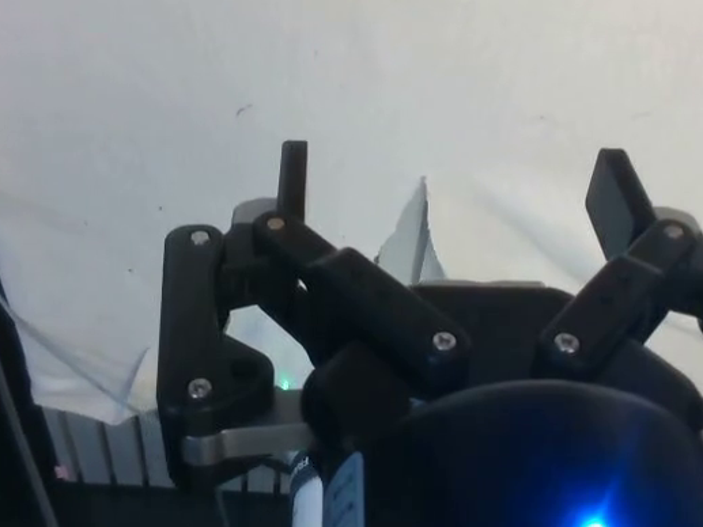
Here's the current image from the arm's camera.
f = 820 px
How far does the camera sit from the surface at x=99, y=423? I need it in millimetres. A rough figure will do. 941
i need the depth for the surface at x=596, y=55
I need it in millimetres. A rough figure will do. 586
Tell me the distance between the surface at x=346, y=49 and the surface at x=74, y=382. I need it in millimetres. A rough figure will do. 489
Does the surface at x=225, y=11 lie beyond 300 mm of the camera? Yes.
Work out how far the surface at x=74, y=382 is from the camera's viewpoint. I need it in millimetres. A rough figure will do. 871
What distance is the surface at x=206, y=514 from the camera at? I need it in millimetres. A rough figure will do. 1018
